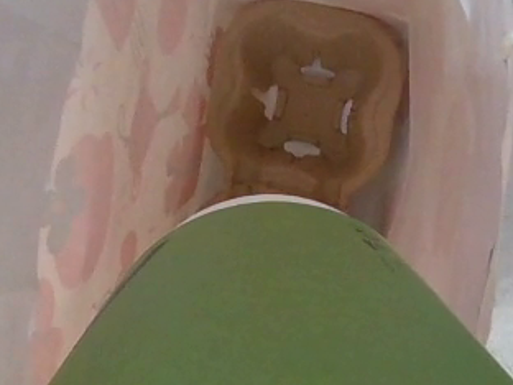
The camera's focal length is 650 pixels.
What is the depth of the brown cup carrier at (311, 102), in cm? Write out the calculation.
Physical span ≈ 10.8 cm
Endpoints: (209, 93), (400, 110)
Span in pixels = sqrt((400 - 209)^2 + (110 - 93)^2) = 192 px
Depth = focal length * physical span / span in pixels = 650 * 10.8 / 192 = 36.6 cm
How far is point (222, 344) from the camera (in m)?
0.073
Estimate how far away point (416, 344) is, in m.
0.076
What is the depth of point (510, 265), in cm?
39.7
